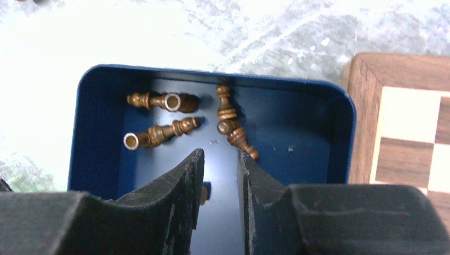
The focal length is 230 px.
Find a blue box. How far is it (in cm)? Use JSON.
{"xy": [297, 116], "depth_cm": 18.4}
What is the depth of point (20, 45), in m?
0.25
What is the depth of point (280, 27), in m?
0.19
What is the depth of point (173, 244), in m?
0.07
